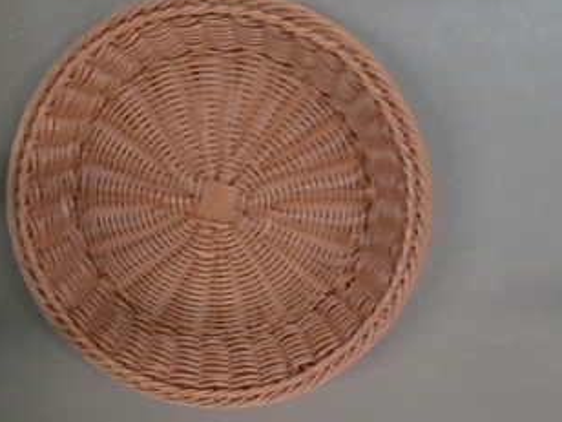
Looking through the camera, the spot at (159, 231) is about 53.1 centimetres away.
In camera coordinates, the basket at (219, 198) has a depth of 52.7 centimetres.
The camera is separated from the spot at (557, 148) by 53.7 centimetres.
